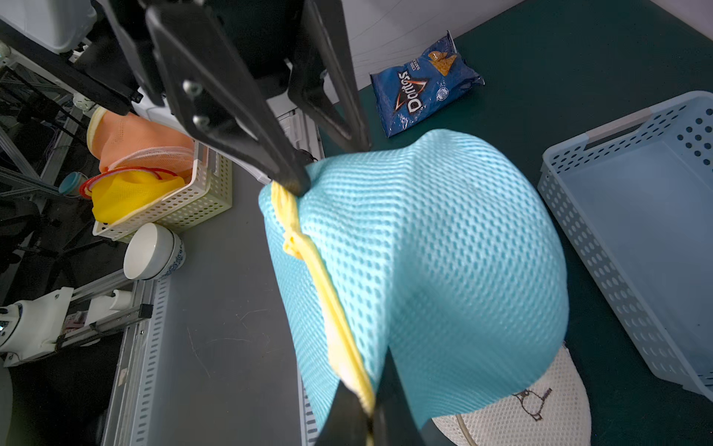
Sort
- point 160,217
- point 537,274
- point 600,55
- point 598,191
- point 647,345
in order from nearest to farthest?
1. point 537,274
2. point 647,345
3. point 598,191
4. point 600,55
5. point 160,217

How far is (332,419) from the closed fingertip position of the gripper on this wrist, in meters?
0.036

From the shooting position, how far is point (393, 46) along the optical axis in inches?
24.41

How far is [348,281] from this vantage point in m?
0.086

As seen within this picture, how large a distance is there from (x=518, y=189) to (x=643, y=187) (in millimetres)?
446

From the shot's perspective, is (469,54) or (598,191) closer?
(598,191)

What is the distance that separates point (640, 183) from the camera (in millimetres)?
386

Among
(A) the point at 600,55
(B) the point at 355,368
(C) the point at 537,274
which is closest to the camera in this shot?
(B) the point at 355,368

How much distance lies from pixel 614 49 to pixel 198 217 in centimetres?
98.7

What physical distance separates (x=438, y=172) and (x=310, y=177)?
6.1 cm

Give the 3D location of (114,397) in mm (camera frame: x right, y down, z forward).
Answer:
(-550, 366, 546)

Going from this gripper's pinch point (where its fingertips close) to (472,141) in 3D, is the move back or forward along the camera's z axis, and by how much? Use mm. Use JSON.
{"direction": "forward", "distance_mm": 35}

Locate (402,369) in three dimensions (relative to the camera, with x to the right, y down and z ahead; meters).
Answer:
(0.015, 0.059, 0.104)

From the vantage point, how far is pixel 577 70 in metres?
0.505

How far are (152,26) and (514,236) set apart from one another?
16.4 cm

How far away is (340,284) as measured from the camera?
86 millimetres

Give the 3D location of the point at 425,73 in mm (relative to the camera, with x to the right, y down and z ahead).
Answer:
(136, -304, 569)

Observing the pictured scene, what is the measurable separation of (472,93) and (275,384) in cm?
68.0

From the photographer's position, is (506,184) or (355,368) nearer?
(355,368)

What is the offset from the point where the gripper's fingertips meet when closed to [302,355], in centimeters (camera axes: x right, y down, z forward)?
(-3.3, 1.6, 3.3)

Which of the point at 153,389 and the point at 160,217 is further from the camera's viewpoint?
the point at 160,217

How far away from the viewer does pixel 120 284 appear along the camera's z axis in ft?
2.168

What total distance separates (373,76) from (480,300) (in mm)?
631

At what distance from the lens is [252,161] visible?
0.404 feet

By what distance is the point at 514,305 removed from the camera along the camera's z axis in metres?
0.108

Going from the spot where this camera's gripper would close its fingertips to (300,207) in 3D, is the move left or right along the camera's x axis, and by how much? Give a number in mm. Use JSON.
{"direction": "left", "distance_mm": 29}

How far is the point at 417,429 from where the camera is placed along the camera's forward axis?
5.9 centimetres
